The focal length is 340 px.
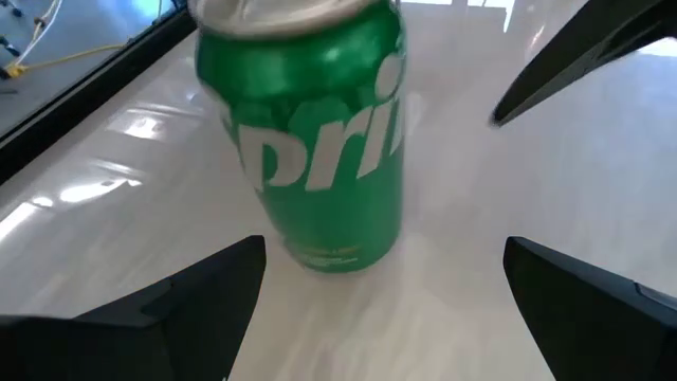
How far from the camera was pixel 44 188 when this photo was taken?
22.5 cm

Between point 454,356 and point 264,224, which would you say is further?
point 264,224

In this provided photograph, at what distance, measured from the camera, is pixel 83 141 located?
25.3 centimetres

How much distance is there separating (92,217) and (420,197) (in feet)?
0.64

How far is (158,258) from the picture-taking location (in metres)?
0.18

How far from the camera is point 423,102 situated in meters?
0.24

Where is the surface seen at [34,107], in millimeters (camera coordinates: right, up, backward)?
(-259, 73, -286)

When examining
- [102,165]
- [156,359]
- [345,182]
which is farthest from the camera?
[102,165]

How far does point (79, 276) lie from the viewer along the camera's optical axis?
7.09 inches

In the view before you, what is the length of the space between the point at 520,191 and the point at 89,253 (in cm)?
24.1

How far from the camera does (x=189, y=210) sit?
7.92 inches

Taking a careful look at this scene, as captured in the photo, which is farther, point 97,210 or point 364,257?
point 97,210

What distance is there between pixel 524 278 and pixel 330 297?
90 millimetres

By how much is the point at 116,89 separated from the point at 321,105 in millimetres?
294

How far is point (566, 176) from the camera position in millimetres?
189

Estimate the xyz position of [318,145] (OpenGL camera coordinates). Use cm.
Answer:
(-0.6, 1.3, -9.3)

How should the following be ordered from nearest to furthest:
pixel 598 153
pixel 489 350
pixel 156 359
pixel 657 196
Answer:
pixel 156 359, pixel 489 350, pixel 657 196, pixel 598 153

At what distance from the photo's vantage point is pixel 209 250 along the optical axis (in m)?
0.18

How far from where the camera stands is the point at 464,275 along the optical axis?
0.16 metres

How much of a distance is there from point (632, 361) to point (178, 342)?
0.275 ft

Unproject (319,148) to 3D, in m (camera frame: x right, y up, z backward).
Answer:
(-0.006, 0.012, -0.094)

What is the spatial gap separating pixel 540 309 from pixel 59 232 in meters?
0.24

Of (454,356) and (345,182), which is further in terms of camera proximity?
(454,356)
